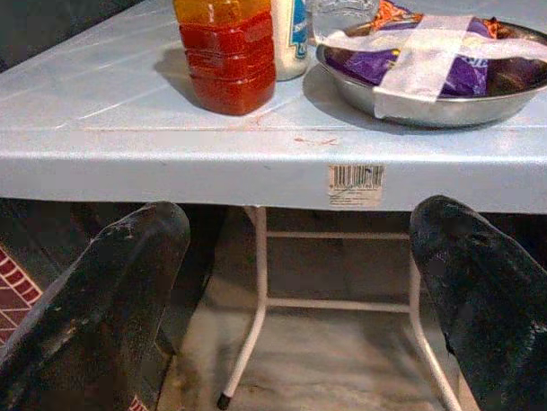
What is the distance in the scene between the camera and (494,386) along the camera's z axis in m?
0.065

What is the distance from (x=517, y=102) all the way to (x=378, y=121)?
79 mm

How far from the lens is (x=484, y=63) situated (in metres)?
0.233

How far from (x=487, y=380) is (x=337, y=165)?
0.163 metres

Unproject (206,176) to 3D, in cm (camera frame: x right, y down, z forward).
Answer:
(-4.4, -1.9, 23.6)

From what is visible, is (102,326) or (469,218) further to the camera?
(469,218)

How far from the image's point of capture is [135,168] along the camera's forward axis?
0.239m

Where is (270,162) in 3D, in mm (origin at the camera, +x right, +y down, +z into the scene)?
(-2, -26, 224)

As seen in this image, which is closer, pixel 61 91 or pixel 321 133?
pixel 321 133

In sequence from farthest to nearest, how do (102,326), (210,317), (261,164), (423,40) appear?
1. (210,317)
2. (423,40)
3. (261,164)
4. (102,326)

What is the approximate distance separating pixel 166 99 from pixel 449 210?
267mm

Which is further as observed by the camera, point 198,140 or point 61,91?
point 61,91

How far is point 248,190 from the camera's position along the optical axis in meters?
0.238

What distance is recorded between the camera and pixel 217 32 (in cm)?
22.8

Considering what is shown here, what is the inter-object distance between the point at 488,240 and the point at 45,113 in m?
0.336

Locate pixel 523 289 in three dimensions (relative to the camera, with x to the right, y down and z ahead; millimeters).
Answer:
(42, 14, 61)

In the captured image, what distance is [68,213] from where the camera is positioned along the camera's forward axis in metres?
0.488

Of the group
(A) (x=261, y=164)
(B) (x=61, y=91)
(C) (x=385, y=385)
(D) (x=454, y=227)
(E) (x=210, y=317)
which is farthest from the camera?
(E) (x=210, y=317)

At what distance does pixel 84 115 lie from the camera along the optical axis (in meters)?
0.290

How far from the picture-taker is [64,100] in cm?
32.2

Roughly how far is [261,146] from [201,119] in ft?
0.208

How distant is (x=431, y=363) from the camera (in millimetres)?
755

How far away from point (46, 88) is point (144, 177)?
0.638ft
